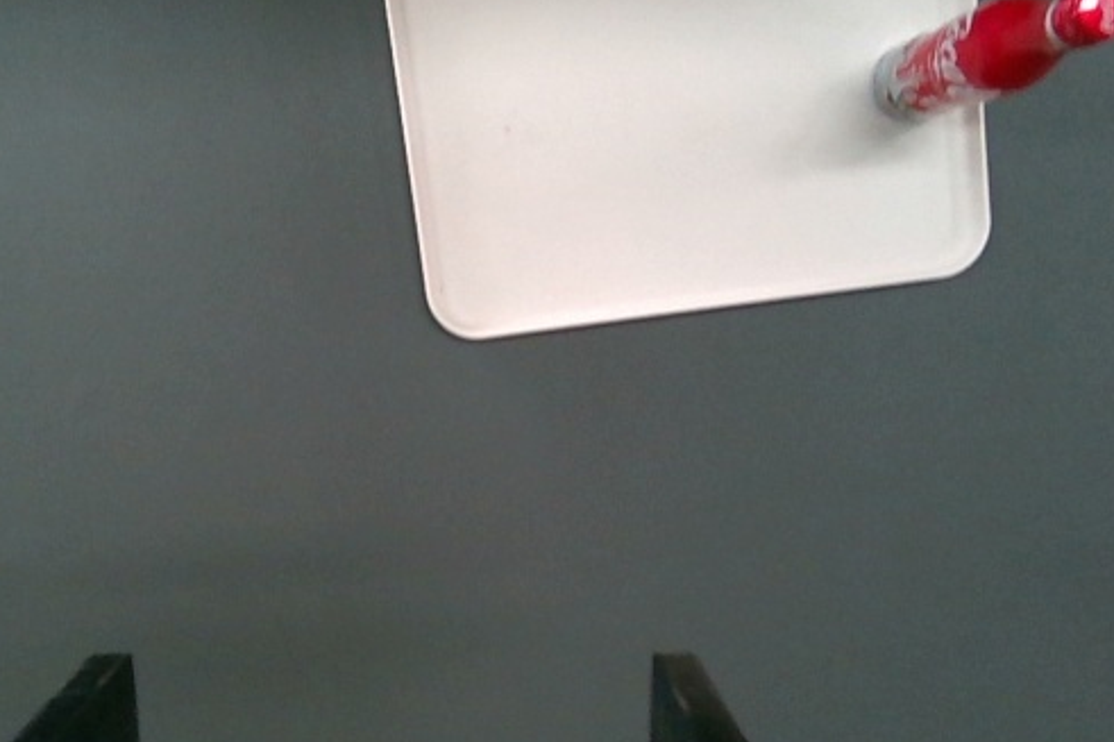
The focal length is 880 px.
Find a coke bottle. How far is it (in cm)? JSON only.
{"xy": [983, 46], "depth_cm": 45.0}
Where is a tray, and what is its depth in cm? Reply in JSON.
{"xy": [656, 96], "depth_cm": 57.4}
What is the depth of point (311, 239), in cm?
59.2
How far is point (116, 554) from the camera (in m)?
0.630
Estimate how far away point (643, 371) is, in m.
0.601
